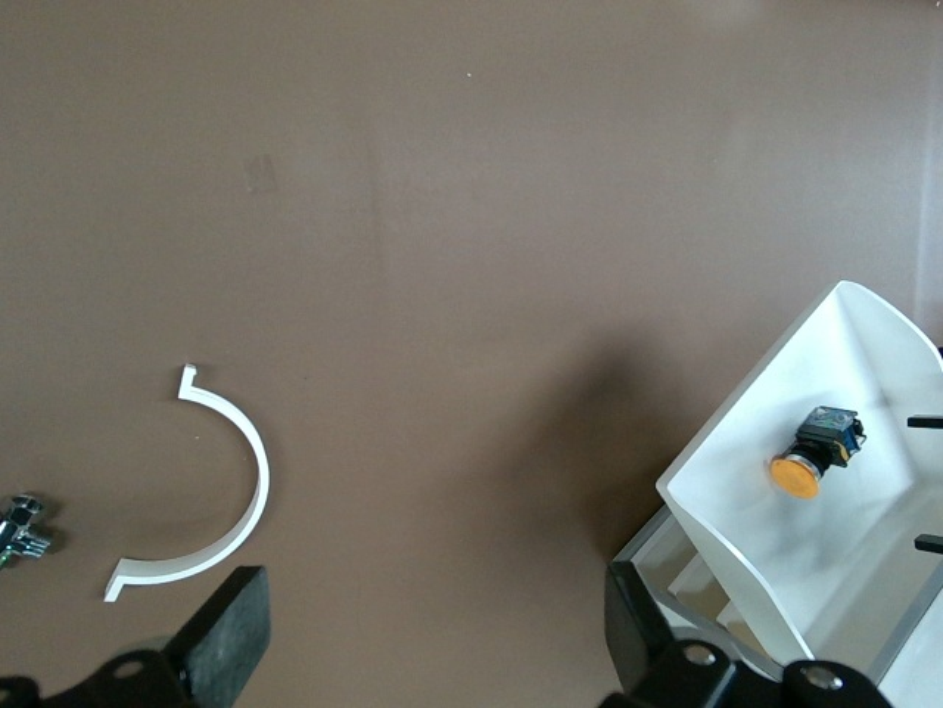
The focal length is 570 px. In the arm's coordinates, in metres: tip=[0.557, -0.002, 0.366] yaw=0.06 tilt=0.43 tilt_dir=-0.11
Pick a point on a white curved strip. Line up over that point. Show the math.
White curved strip: pixel (133, 571)
Spot straight below the gripper: (288, 374)
Gap right in the picture: about -0.133 m
Gap up in the picture: about -0.149 m
Picture right, in the arm's axes = (cos(yaw), sin(yaw)) = (cos(0.06), sin(0.06)) = (0.998, 0.060)
Picture up, in the arm's axes = (-sin(yaw), cos(yaw)) = (-0.060, 0.998)
Move = gap right * picture right + gap up * picture up = -0.133 * (0.998, 0.060) + (-0.149) * (-0.060, 0.998) = (-0.124, -0.157) m
New position = tip + move = (0.557, -0.002) + (-0.124, -0.157) = (0.433, -0.159) m
Length of the move = sqrt((-0.124)^2 + (-0.157)^2) = 0.200 m
Lined up already (within 0.02 m)? 0.200 >= 0.02, so no
